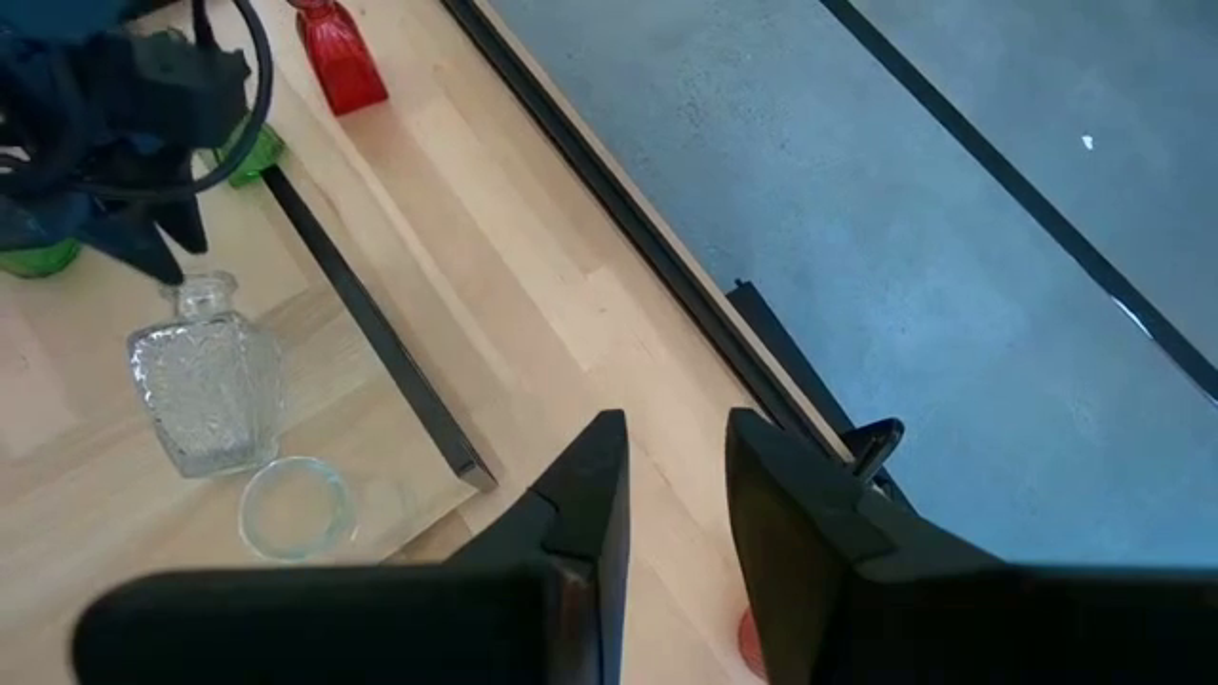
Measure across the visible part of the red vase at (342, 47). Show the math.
Real size ~ 4.7 cm
Edge pixels: (310, 62), (362, 39)
Size in the image = sqrt((362 - 310)**2 + (62 - 39)**2) = 57 px
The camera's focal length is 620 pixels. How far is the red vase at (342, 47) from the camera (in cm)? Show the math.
Distance = focal length * real size / size in the image = 620 * 4.7 / 57 = 51.1 cm
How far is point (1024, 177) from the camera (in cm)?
163.8
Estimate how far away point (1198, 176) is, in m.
1.69
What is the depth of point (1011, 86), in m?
1.73
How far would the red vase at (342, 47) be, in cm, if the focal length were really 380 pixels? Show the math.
Distance = focal length * real size / size in the image = 380 * 4.7 / 57 = 31.3 cm
